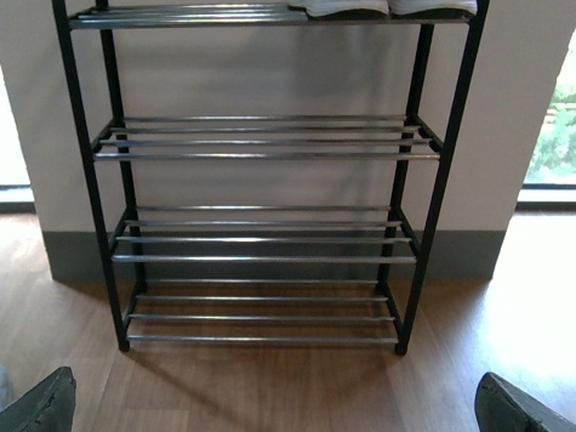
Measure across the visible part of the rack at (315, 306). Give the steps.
True span ~ 50.1 cm
Edges: (83, 166), (450, 166)
Span in the image = 450 - 83 = 367 px
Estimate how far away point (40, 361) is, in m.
0.846
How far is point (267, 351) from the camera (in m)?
0.861
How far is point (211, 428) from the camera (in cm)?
72.3
